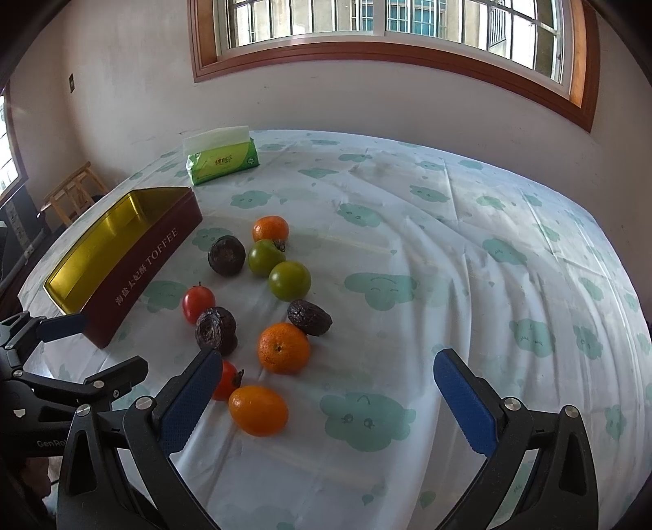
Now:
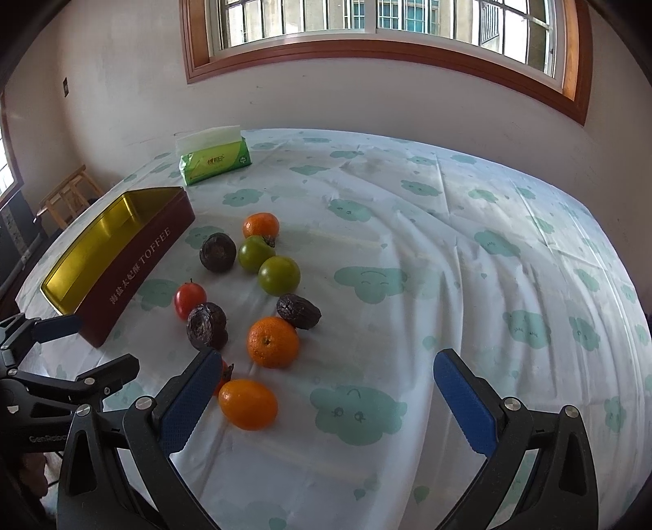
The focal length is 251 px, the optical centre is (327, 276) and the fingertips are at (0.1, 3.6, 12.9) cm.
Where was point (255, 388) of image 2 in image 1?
[266, 395]
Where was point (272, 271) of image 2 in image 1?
[283, 276]
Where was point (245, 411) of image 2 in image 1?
[255, 417]
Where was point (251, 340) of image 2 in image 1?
[262, 346]
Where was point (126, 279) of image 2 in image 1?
[133, 280]
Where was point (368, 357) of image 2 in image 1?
[377, 364]
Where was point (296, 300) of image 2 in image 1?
[308, 306]
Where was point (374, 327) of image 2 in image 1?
[384, 335]
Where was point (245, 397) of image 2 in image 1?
[256, 404]
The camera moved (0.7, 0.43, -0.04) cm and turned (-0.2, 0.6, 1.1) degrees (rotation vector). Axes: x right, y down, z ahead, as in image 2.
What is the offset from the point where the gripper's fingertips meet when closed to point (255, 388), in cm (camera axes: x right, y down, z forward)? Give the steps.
In image 1: (266, 395)
Lens distortion: too large to triangulate
Depth by eye ≈ 14.3 cm
Right of the camera ≈ -4.5 cm
Down from the camera ≈ 7.1 cm
Offset = (right, down, depth) − fingertips = (-4.5, 7.1, 14.3) − (0.1, 3.6, 12.9) = (-4.6, 3.5, 1.4) cm
If I closed now, would that point be between the fingertips? no
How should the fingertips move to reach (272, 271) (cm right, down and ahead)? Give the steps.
In image 1: (283, 276)
Lens distortion: small
Without the rotation = (283, 276) rotated by (0.2, -0.6, -1.1) degrees = (280, 276)
Disparity in x = 280 − 272 = 8 px, too small to triangulate
Depth by eye ≈ 20.5 cm
Right of the camera = (x − centre x) × depth / focal length = (272 − 327) × 20.5 / 251 = -4.5 cm
Down from the camera = (y − centre y) × depth / focal length = (271 − 276) × 20.5 / 251 = -0.4 cm
Offset = (right, down, depth) − fingertips = (-4.5, -0.4, 20.5) − (0.1, 3.6, 12.9) = (-4.6, -4.0, 7.6) cm
If I closed now, would that point be between the fingertips? no
